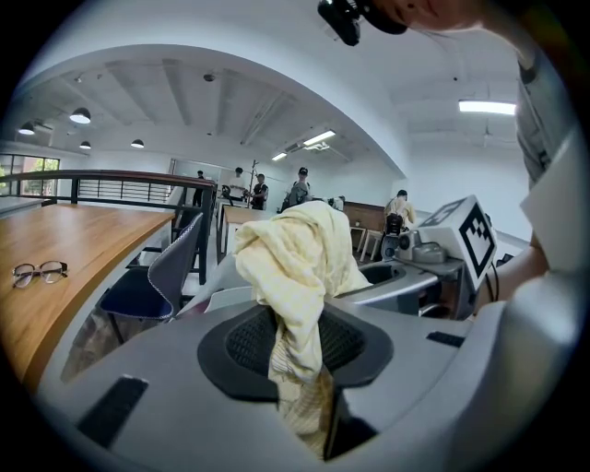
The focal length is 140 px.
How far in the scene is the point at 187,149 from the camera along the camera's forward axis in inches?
154.82

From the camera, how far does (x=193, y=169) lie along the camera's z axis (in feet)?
14.708

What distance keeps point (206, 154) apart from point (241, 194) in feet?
8.796

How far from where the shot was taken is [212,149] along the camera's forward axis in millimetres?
4387

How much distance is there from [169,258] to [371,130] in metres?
2.225

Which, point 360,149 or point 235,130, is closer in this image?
point 360,149

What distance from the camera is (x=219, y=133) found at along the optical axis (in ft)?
13.920

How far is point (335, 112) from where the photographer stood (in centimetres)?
117.5

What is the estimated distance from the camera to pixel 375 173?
116.56 inches

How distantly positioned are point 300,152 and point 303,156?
0.668 feet

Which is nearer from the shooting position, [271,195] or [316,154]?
[316,154]

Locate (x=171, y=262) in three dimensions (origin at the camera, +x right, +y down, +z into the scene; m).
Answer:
(-0.391, 0.095, 0.359)

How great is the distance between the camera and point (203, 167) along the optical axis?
4638mm

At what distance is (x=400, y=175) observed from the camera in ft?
7.356

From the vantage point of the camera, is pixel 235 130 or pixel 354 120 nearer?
pixel 354 120

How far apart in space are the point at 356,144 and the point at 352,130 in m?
2.276

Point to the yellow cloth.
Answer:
(295, 277)

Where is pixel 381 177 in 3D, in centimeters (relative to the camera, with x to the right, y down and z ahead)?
(208.1, -130.5, 284.5)
